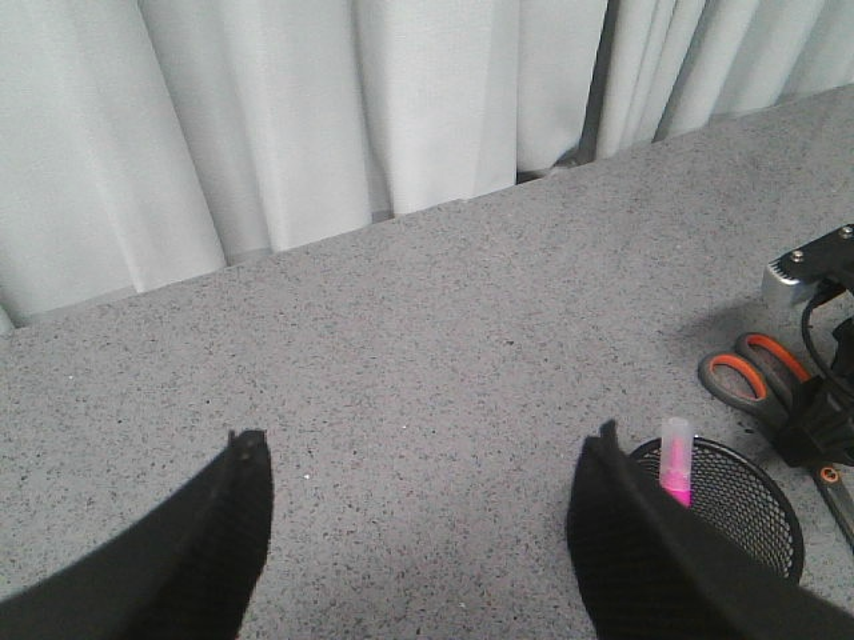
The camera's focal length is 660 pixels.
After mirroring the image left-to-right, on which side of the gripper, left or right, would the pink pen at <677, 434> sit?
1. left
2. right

1.

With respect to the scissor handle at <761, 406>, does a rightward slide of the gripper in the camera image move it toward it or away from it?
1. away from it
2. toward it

2.

